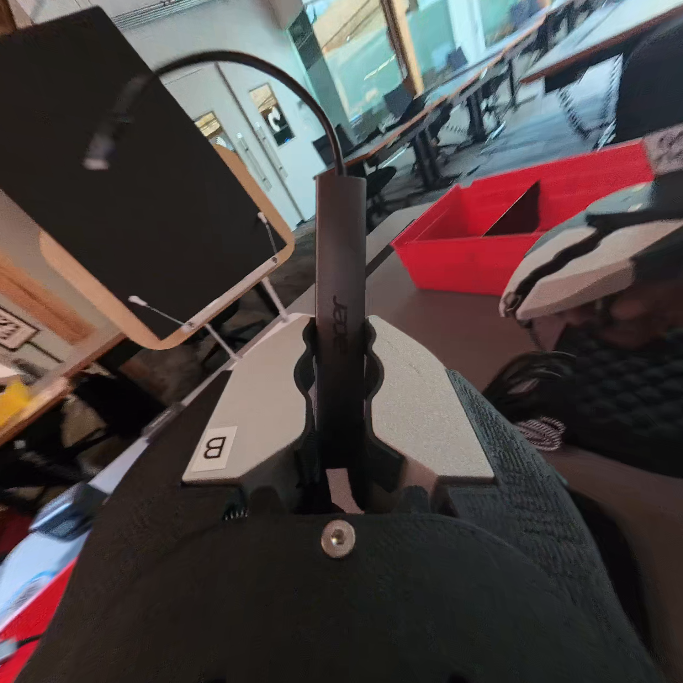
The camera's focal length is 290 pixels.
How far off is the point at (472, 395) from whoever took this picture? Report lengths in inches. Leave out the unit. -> 3.3
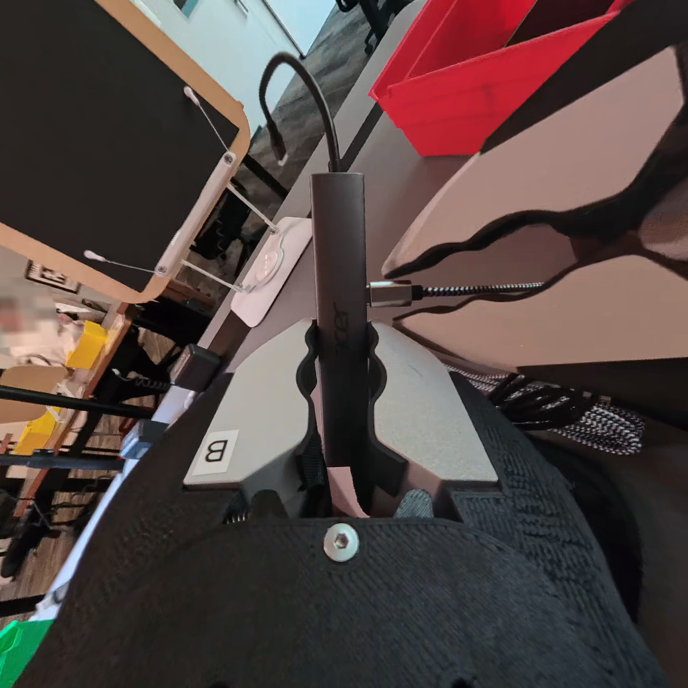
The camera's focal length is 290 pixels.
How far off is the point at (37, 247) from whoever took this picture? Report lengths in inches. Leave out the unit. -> 15.2
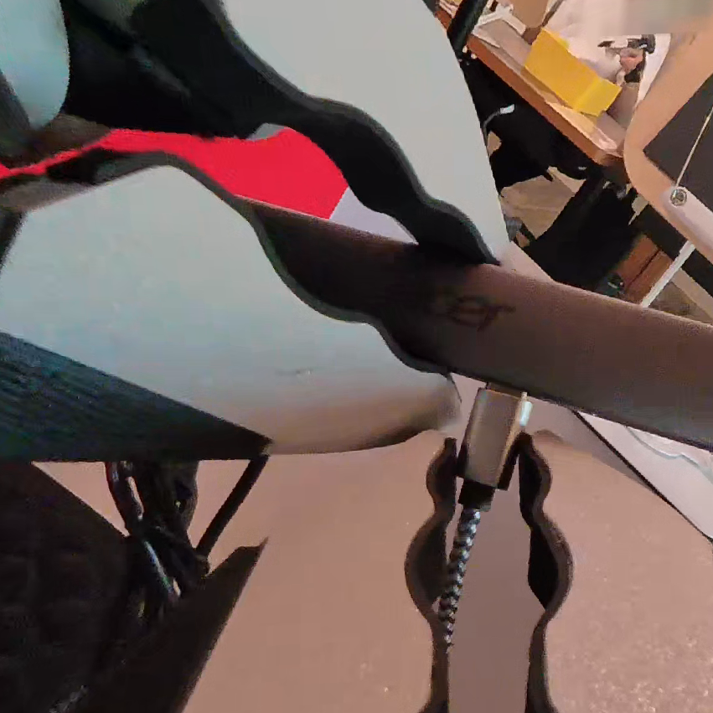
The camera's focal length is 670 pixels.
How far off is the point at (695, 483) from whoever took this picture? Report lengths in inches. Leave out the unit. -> 20.6
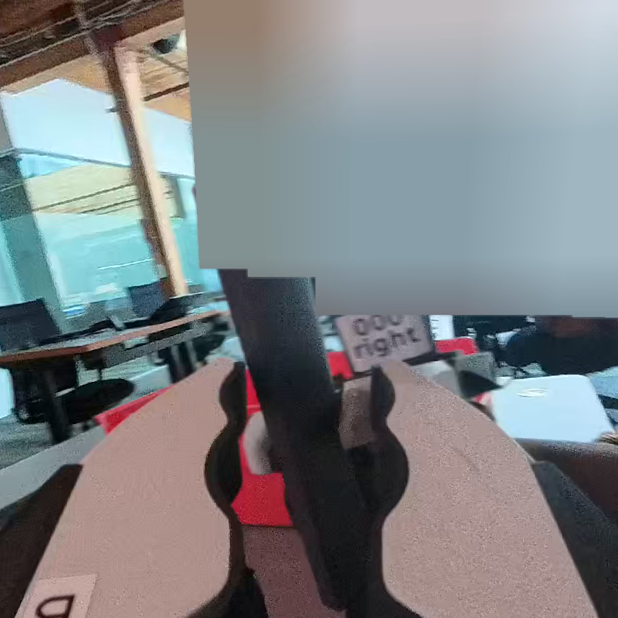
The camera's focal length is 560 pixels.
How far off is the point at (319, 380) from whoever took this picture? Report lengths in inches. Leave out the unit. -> 4.9
